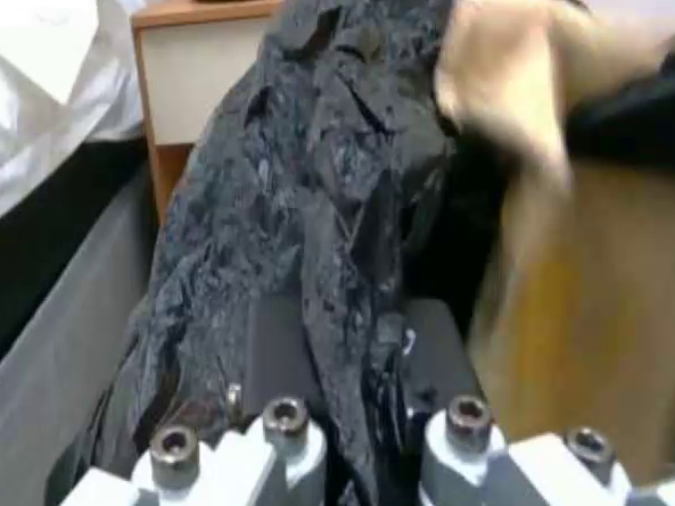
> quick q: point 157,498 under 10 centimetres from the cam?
yes
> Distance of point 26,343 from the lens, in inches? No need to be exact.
roughly 26 inches
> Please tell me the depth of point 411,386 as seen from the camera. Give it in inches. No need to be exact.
roughly 4 inches
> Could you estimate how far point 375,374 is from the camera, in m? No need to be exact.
roughly 0.11 metres
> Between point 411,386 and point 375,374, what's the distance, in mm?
roughly 8 millimetres
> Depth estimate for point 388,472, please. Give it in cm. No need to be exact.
roughly 10 centimetres
